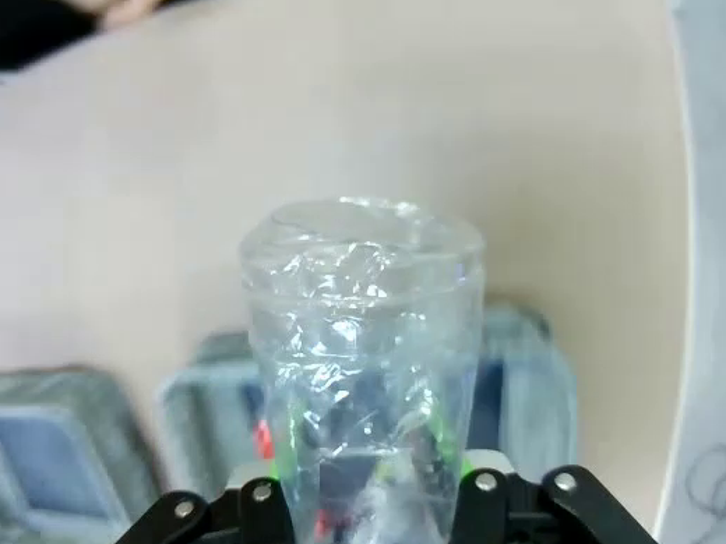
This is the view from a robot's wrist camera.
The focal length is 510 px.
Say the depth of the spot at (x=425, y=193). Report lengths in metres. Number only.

0.347

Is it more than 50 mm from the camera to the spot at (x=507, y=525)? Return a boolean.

True

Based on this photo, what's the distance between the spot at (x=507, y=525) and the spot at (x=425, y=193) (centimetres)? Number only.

27.5

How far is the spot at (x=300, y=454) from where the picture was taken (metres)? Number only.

0.109

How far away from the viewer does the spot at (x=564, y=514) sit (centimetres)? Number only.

9.4

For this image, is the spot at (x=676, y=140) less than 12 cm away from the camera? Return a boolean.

False

